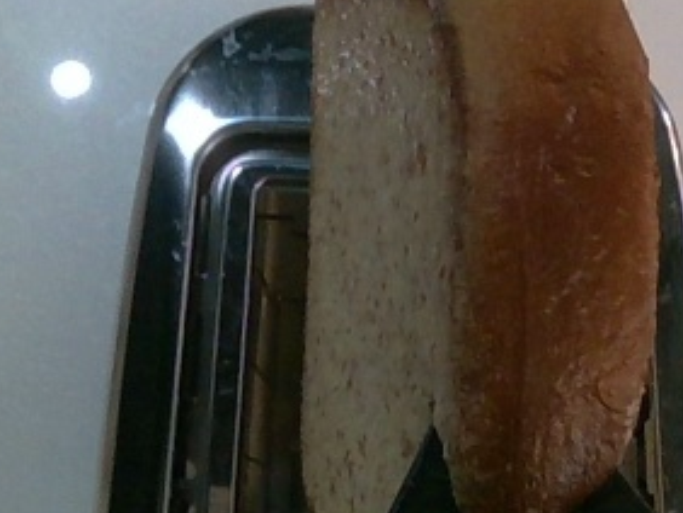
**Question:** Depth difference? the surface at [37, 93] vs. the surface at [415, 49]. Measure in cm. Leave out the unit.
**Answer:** 37.5

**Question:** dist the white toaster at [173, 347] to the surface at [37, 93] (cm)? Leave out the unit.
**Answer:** 26.7

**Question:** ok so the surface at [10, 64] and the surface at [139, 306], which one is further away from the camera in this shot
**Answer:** surface at [10, 64]

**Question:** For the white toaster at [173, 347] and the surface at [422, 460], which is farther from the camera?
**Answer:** white toaster at [173, 347]

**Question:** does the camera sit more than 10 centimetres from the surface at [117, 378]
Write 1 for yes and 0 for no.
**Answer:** 1

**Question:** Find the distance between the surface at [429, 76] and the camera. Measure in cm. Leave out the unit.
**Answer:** 9.2

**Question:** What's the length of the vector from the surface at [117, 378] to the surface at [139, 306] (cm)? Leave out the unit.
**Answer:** 1.9

